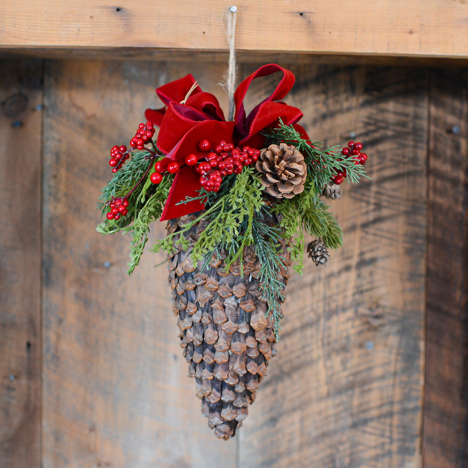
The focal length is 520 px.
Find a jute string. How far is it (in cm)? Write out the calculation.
Pixel: (232, 57)
Endpoints: (231, 119), (233, 6)
Size in the image = sqrt((233 - 231)^2 + (119 - 6)^2) = 113 px
Actual size: about 13.1 cm
Depth = focal length * actual size / size in the image = 520 * 13.1 / 113 = 60.3 cm
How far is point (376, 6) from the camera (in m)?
0.665
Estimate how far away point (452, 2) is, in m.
0.665
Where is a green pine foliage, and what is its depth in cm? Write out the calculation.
Pixel: (237, 213)
Endpoints: (97, 228), (364, 175)
Size in the image = sqrt((364 - 97)^2 + (228 - 175)^2) = 272 px
Actual size: about 28.5 cm
Depth = focal length * actual size / size in the image = 520 * 28.5 / 272 = 54.5 cm
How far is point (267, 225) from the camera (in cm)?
54.2
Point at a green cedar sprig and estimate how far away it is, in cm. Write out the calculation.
Pixel: (223, 220)
Endpoints: (152, 251), (263, 186)
Size in the image = sqrt((263 - 152)^2 + (251 - 186)^2) = 129 px
Actual size: about 12.7 cm
Depth = focal length * actual size / size in the image = 520 * 12.7 / 129 = 51.2 cm
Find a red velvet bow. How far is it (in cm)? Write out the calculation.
Pixel: (212, 128)
Endpoints: (164, 160), (293, 74)
Size in the image = sqrt((293 - 164)^2 + (160 - 74)^2) = 155 px
Actual size: about 15.9 cm
Depth = focal length * actual size / size in the image = 520 * 15.9 / 155 = 53.3 cm
